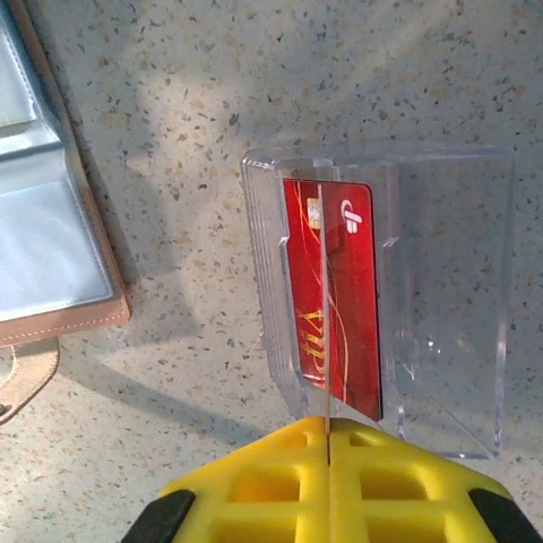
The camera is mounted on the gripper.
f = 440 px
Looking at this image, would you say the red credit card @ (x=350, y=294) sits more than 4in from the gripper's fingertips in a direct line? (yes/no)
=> No.
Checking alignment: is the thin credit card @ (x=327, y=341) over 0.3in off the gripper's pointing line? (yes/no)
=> Yes.
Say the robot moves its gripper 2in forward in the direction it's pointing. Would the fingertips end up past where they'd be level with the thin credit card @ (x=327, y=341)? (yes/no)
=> No.
